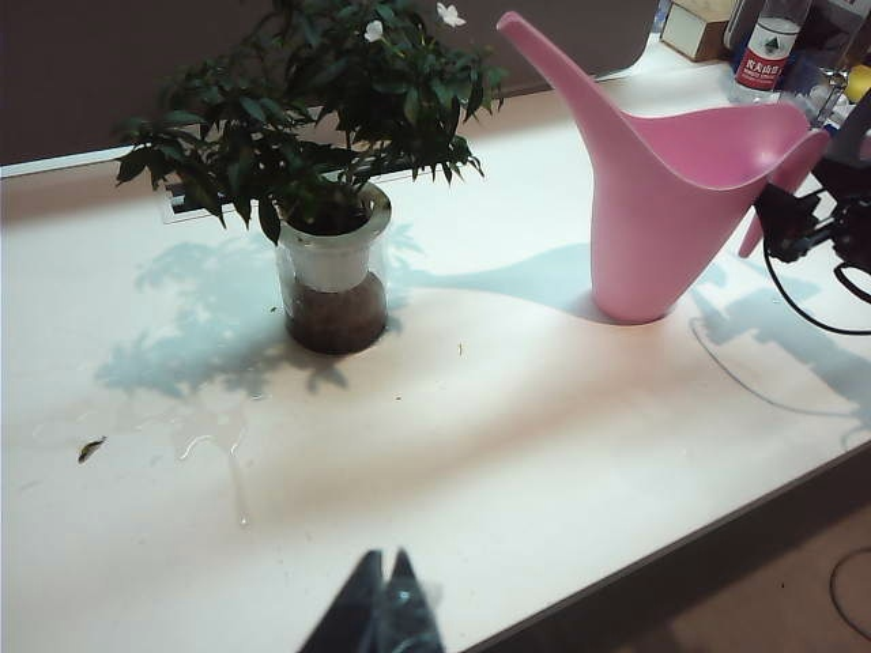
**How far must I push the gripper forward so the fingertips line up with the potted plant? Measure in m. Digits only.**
0.378

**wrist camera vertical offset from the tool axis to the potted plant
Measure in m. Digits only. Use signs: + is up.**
+0.017

